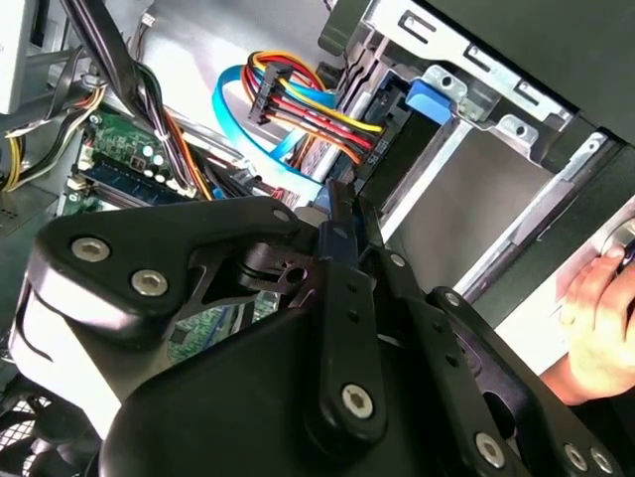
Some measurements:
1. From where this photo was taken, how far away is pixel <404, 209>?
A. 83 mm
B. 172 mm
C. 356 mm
B.
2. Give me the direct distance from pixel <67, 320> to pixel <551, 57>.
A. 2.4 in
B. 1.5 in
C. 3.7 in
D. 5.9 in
D.
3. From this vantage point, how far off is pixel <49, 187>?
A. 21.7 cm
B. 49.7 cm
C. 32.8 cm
C.
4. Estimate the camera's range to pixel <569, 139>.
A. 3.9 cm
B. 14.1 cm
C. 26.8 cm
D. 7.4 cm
B.
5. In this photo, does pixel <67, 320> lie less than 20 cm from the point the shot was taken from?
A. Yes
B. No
A.
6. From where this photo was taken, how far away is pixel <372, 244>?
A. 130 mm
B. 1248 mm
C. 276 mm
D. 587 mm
A.
